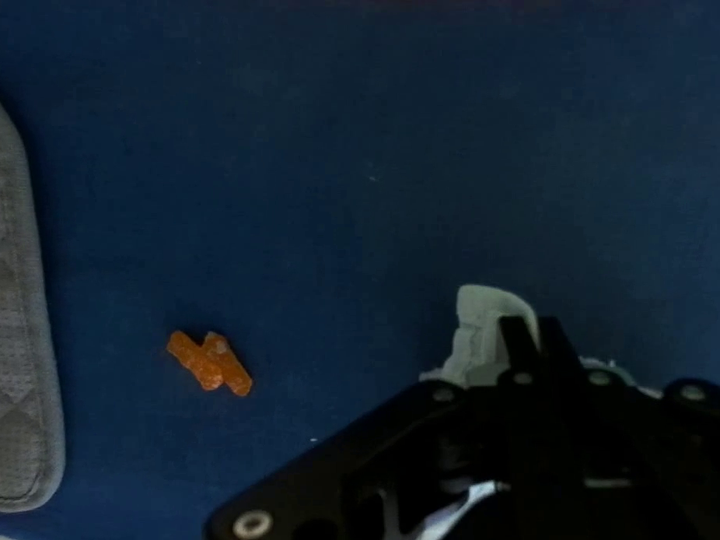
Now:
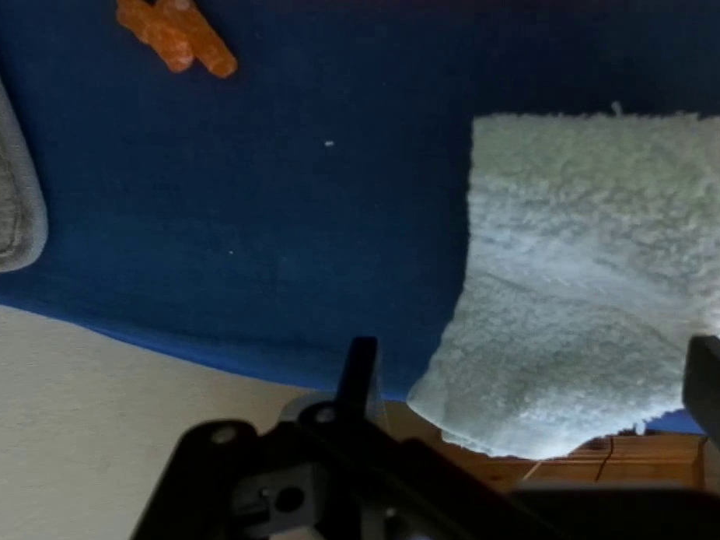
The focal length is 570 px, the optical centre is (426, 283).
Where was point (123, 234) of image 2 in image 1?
[128, 487]
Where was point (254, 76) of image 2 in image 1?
[264, 392]
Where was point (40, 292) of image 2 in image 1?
[36, 527]
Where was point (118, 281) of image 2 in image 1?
[113, 523]
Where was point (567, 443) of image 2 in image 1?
out of view
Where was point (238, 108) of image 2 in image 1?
[247, 411]
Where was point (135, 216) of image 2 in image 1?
[143, 475]
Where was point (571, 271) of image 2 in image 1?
out of view
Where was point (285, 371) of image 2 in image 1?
out of view
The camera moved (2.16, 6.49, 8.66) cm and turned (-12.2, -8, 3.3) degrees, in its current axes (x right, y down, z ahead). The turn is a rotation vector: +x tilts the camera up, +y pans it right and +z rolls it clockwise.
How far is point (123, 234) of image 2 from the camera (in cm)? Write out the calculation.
In image 1: (128, 487)
Lens distortion: small
With the camera's turn undone = (128, 487) rotated by (12.2, 8, -3.3) degrees = (243, 363)
Shift in y = 363 - 234 = 129 px
Pixels from centre = 363 - 283 = 80 px
Depth = (focal length * move down - pixels from centre * move ahead) / shift = (570 * 6.49 - 80 * 8.66) / 129 = (3699.3 - 692.8) / 129 = 3006.5 / 129 = 23.3 cm
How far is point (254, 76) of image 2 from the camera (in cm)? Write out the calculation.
In image 1: (264, 392)
Lens distortion: small
With the camera's turn undone = (264, 392) rotated by (12.2, 8, -3.3) degrees = (352, 274)
Shift in y = 274 - 76 = 198 px
Pixels from centre = 274 - 283 = -9 px
Depth = (focal length * move down - pixels from centre * move ahead) / shift = (570 * 6.49 - (-9) * 8.66) / 198 = (3699.3 - (-77.94)) / 198 = 3777.24 / 198 = 19.1 cm
